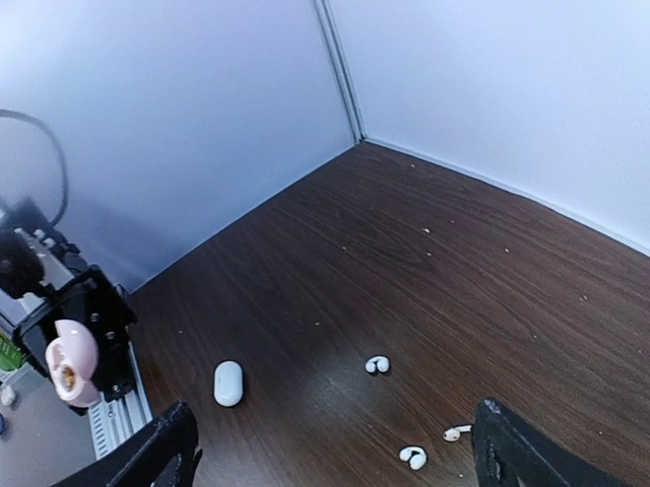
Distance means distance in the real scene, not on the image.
point <441, 471> → point <589, 257> length ... 14.6in
point <299, 216> compared to point <589, 257>, nearer ... point <589, 257>
farther target (point <63, 322>, point <441, 471>) ... point <441, 471>
point <173, 261> z distance from camera ... 29.8in
more remote of point <367, 117> and point <297, 48> ... point <367, 117>
point <63, 322> to point <299, 216> dist ... 21.3in
3D distance between point <297, 48> and point <173, 261> ... 22.9in
